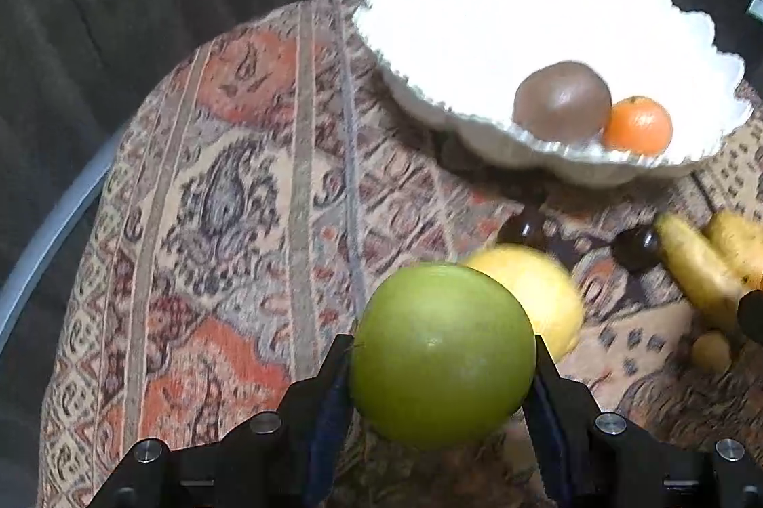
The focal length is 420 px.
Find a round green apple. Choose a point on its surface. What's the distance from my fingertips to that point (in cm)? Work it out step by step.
Where the fingertips would meet: at (436, 348), depth ≈ 13.1 cm
Round green apple: at (442, 356), depth ≈ 8.6 cm
Forward = object depth - fingertip depth = 8.6 - 13.1 = -4.5 cm
Right of the fingertips ≈ 0.1 cm
Down from the fingertips ≈ -1.0 cm
Distance = sqrt(forward^2 + right^2 + down^2) = sqrt((-4.5)^2 + 0.1^2 + (-1.0)^2) = 4.6 cm
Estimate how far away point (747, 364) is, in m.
0.190
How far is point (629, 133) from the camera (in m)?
0.233
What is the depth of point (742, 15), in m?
0.354
